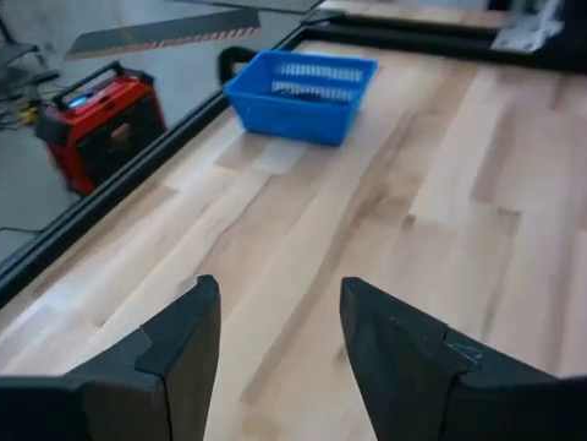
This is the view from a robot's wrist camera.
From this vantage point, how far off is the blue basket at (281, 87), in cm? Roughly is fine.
The camera is 53 cm from the blue basket at (281, 87).
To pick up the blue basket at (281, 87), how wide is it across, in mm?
Just about 154 mm.
